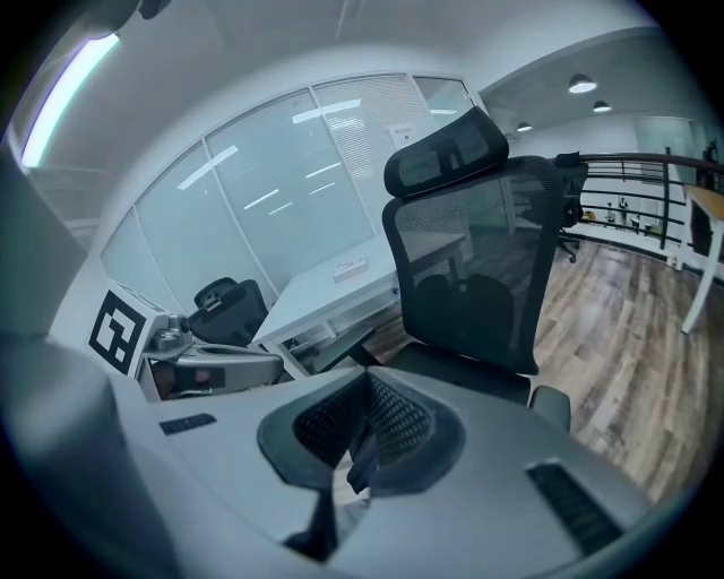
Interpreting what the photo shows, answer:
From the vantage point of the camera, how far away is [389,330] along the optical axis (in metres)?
1.496

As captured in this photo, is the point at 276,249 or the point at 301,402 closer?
the point at 301,402

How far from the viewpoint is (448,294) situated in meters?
0.474

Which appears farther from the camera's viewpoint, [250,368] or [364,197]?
[364,197]

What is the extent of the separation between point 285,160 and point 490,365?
187.0 centimetres

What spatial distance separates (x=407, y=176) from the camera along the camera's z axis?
1.474 ft

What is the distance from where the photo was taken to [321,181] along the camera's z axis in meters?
1.318

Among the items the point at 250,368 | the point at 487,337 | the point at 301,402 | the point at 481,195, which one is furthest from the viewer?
the point at 487,337

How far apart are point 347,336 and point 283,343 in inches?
13.07

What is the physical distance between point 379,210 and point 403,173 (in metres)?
1.116

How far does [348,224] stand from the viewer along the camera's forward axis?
4.873 ft

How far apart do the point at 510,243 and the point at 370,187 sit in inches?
55.61

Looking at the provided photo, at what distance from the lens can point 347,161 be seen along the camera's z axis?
4.305ft

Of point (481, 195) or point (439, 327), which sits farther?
point (439, 327)

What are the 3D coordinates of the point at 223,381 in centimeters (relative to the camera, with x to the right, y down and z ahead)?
(-13.6, 9.0, 12.0)

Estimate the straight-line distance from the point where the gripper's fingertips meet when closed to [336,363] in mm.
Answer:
454

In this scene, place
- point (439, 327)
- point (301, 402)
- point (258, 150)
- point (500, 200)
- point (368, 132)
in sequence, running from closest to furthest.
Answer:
1. point (301, 402)
2. point (500, 200)
3. point (439, 327)
4. point (258, 150)
5. point (368, 132)

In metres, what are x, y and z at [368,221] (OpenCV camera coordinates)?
(0.007, -0.599, 1.516)

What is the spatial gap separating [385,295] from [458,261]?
138.4 cm

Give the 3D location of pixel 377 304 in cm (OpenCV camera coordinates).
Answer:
(10.5, 20.2, 181.5)

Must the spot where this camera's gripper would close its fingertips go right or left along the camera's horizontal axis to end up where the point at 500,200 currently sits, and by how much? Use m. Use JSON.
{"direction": "right", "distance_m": 0.294}

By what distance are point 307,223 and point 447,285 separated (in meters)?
1.317

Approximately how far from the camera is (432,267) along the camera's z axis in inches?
19.35

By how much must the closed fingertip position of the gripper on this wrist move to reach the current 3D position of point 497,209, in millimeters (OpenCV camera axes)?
(292, -221, 198)

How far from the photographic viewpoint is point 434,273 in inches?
19.34

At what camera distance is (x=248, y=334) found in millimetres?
986

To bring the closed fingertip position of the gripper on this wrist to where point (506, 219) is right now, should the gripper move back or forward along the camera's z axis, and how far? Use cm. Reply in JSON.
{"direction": "forward", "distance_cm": 18.9}
